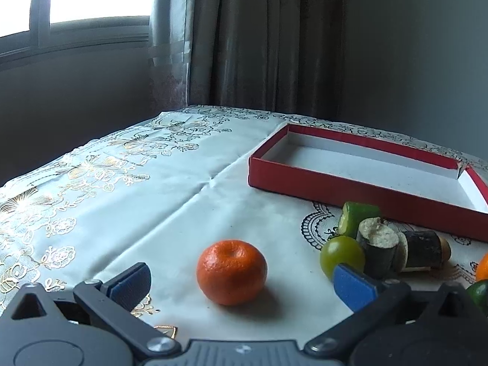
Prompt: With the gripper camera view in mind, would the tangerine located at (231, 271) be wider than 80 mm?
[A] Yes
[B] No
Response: B

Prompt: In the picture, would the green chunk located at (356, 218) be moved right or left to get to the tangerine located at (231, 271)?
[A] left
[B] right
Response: A

